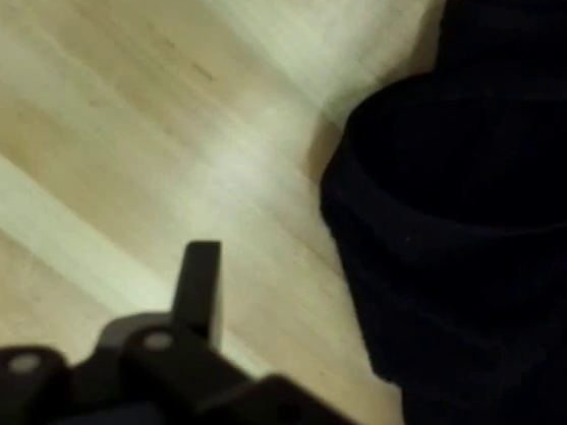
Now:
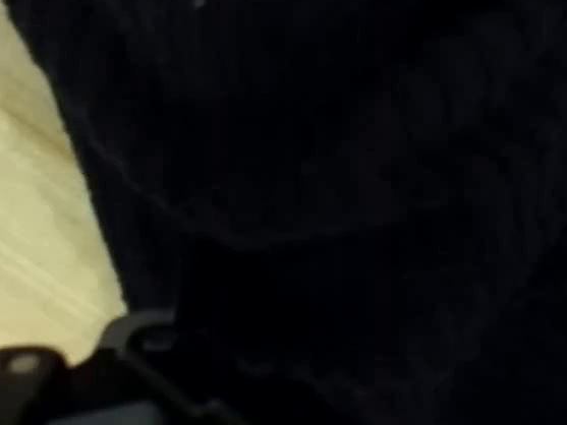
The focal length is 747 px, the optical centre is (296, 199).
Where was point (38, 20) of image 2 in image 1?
[333, 224]
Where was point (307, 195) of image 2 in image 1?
[439, 314]
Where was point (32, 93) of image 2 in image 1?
[319, 238]
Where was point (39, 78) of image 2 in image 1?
[322, 232]
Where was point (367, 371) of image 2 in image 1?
[459, 388]
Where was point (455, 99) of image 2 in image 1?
[507, 283]
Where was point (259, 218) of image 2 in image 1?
[418, 320]
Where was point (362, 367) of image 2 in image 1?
[457, 386]
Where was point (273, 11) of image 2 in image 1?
[432, 245]
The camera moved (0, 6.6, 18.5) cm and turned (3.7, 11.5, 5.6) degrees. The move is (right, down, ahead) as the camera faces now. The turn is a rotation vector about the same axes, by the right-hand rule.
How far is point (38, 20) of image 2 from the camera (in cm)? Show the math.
Same point in image 1: (333, 224)
Lens distortion: small
Without the rotation = (333, 224) rotated by (-3.7, -11.5, -5.6) degrees = (187, 277)
Shift in y = 277 - 20 = 257 px
Pixels from centre = 277 - 199 = 78 px
Depth = (focal length * move down - pixels from centre * move ahead) / shift = (747 * 6.6 - 78 * 18.5) / 257 = (4930.2 - 1443) / 257 = 3487.2 / 257 = 13.6 cm
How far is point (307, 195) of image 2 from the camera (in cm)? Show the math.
Same point in image 1: (439, 314)
Lens distortion: small
Without the rotation = (439, 314) rotated by (-3.7, -11.5, -5.6) degrees = (301, 354)
Shift in y = 354 - 195 = 159 px
Pixels from centre = 354 - 199 = 155 px
Depth = (focal length * move down - pixels from centre * move ahead) / shift = (747 * 6.6 - 155 * 18.5) / 159 = (4930.2 - 2867.5) / 159 = 2062.7 / 159 = 13.0 cm
